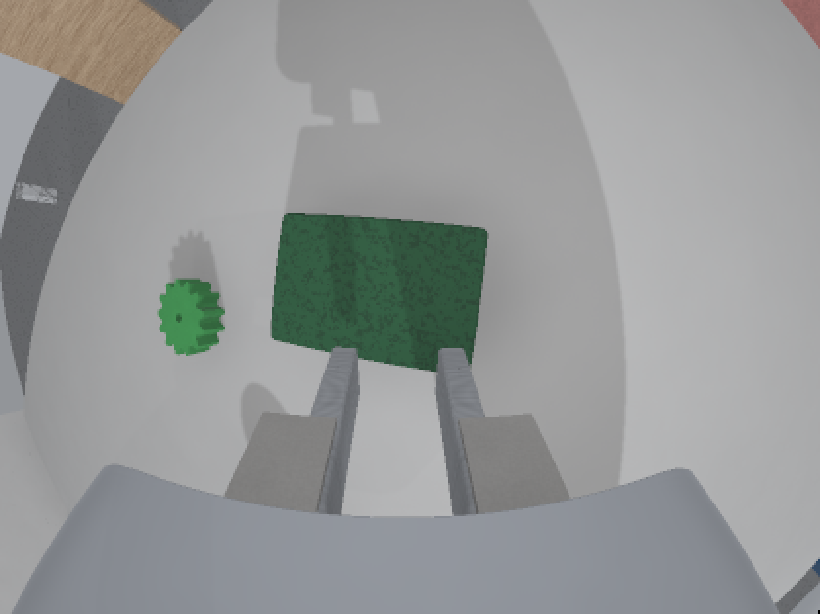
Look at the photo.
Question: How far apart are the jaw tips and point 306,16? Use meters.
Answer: ~0.237m

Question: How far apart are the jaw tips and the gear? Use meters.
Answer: ~0.134m

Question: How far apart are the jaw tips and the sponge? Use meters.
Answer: ~0.034m

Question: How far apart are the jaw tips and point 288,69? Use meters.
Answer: ~0.195m

